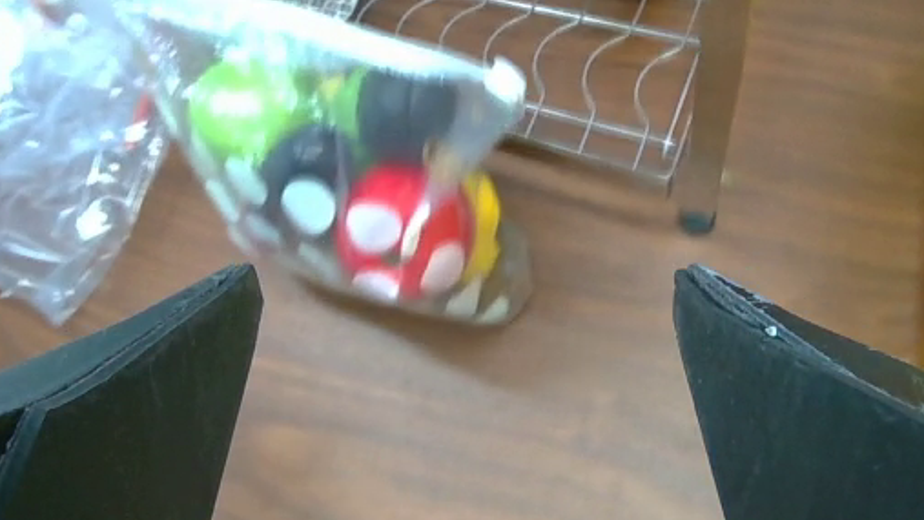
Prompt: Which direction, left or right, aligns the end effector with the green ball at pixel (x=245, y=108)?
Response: left

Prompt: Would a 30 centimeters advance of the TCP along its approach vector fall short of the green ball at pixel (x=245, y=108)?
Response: nope

